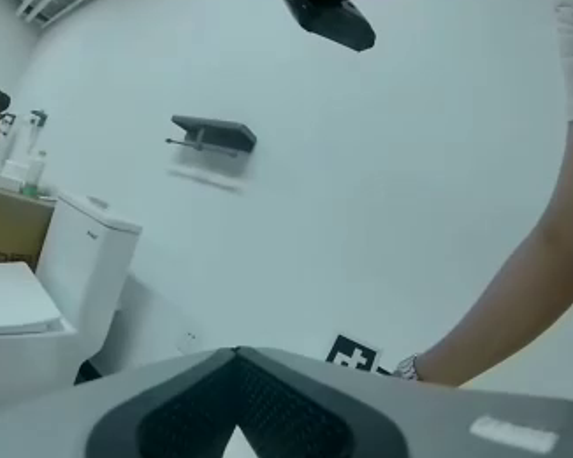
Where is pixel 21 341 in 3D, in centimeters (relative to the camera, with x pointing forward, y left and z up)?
(40.8, 60.7, -28.4)

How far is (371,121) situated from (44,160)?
1.204 metres

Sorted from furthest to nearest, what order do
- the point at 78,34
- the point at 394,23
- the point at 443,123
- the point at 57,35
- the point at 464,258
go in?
the point at 57,35
the point at 78,34
the point at 394,23
the point at 443,123
the point at 464,258

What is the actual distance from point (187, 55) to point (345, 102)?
0.768 meters

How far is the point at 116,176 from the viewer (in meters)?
0.969

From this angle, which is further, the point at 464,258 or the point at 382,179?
the point at 382,179

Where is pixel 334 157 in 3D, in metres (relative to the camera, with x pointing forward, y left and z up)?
(0.716, -0.134, 0.193)

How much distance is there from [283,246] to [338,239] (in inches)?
5.59

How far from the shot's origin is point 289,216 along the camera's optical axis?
0.722m

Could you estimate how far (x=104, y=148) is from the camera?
104.1cm

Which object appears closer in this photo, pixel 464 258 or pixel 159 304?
pixel 464 258

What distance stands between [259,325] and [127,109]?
1.132 meters

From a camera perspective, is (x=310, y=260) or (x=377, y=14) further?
(x=377, y=14)

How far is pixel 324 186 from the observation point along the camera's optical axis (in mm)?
710

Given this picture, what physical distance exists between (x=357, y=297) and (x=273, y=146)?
47.9cm

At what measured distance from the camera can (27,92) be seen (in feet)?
5.909

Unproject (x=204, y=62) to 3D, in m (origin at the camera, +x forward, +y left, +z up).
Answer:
(0.940, 0.311, 0.692)

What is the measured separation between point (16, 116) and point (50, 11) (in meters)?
1.802

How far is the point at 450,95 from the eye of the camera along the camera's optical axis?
65.3 centimetres

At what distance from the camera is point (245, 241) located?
0.744 meters

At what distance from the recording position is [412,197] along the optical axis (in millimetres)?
643

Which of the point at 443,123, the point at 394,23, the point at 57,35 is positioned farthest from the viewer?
the point at 57,35

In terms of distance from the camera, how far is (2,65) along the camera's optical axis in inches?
74.17
